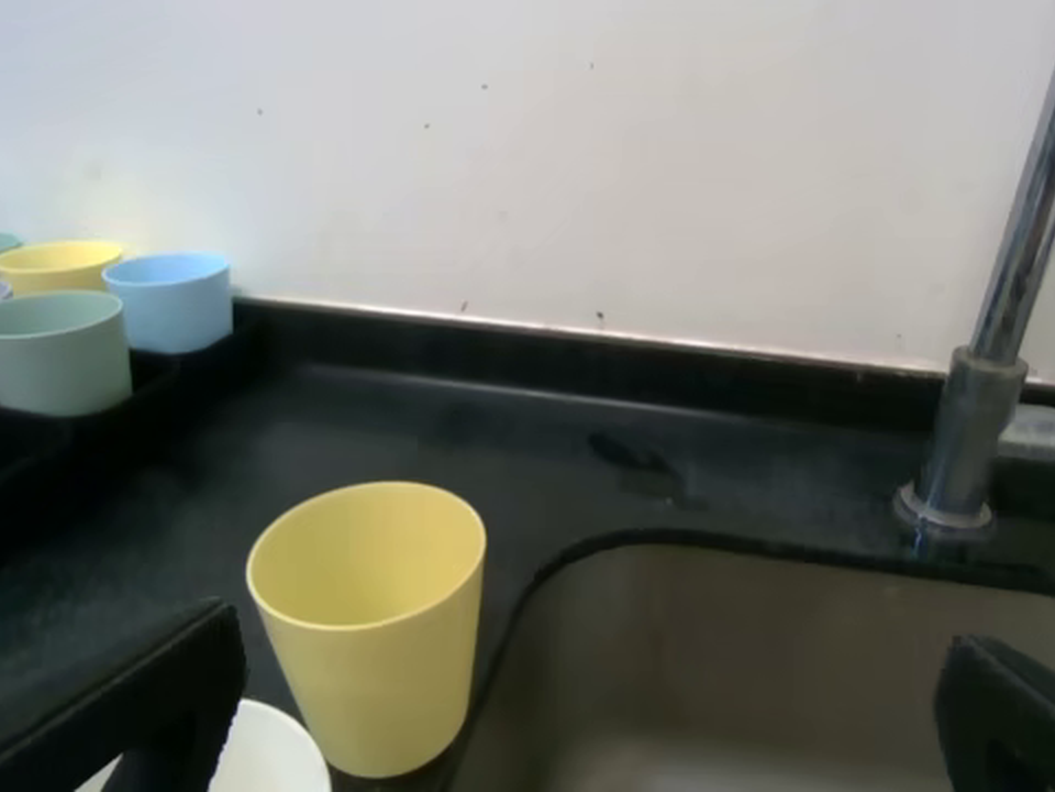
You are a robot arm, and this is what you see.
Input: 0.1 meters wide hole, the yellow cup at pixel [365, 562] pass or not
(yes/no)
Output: yes
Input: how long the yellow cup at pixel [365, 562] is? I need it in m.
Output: 0.101 meters
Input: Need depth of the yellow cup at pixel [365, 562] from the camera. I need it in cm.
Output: 27.5 centimeters
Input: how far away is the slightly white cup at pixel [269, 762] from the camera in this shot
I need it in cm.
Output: 25.2 centimeters
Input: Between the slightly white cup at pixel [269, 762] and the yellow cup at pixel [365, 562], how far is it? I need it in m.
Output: 0.075 meters
